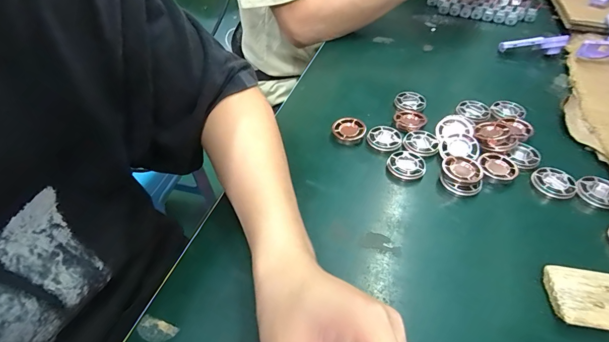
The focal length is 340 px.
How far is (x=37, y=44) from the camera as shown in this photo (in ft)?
0.636

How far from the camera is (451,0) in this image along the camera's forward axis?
0.701 meters

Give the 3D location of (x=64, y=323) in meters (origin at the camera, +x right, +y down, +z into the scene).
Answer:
(-0.196, 0.124, 0.269)

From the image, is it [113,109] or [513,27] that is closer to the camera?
[113,109]

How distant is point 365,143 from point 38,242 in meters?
0.331

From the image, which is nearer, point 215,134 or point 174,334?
point 174,334

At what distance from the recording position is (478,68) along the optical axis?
1.846 feet

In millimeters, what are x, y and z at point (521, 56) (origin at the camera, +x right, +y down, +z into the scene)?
(357, -189, 578)

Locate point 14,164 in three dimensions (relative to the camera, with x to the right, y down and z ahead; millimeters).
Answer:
(-200, -4, 228)

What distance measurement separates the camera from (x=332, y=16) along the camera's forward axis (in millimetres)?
569

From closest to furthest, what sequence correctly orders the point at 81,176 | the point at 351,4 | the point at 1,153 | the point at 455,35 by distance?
the point at 1,153, the point at 81,176, the point at 351,4, the point at 455,35

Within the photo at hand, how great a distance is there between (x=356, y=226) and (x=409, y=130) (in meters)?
0.157

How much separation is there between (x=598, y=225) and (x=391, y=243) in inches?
7.82

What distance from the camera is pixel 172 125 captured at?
12.74 inches

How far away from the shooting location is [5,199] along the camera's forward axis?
232mm

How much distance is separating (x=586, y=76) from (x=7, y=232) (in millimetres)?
686

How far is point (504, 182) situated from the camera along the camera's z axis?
36.2 cm

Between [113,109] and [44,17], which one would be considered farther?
[113,109]

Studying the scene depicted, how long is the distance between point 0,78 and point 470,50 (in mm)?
641

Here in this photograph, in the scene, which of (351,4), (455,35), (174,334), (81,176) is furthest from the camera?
(455,35)

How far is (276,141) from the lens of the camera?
0.329 metres

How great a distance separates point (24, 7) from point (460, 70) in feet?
1.821

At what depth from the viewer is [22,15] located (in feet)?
0.598
